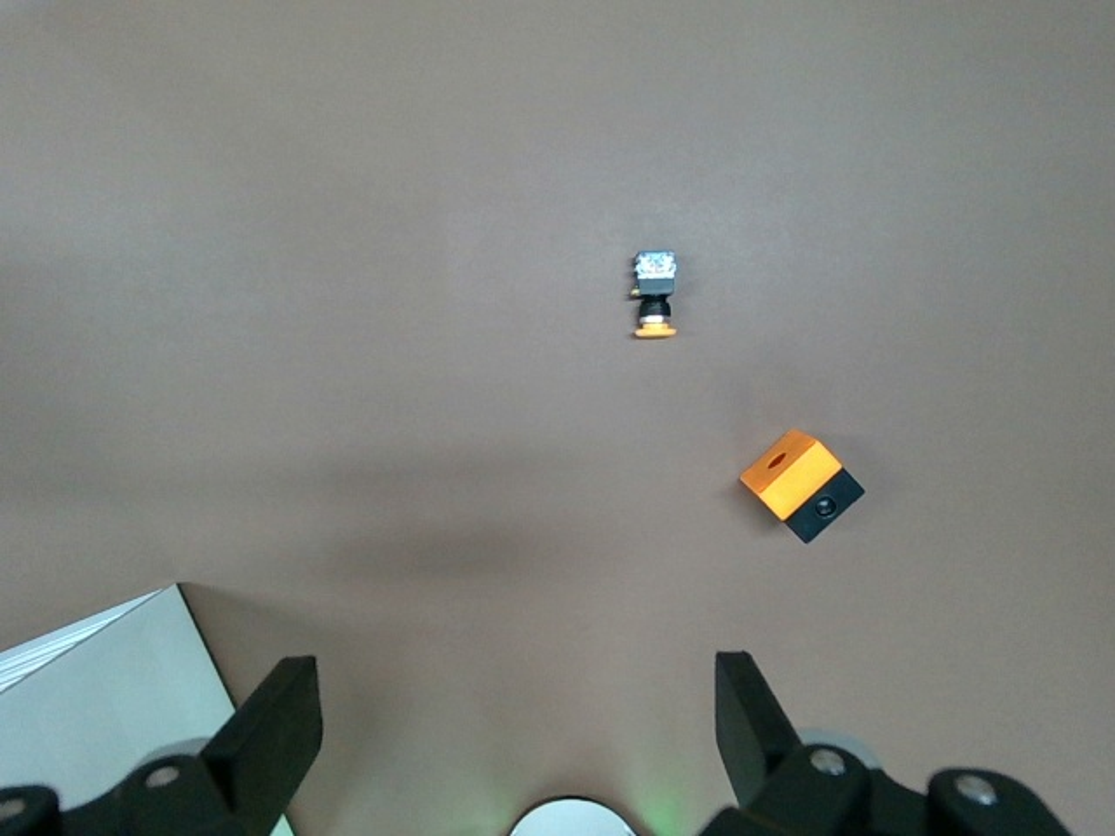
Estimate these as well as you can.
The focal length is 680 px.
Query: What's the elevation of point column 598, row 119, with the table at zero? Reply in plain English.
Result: It's 0.000 m up.
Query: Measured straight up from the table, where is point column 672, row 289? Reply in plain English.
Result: Its height is 0.025 m.
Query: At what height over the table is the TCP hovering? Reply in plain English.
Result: The tips are 0.505 m up.
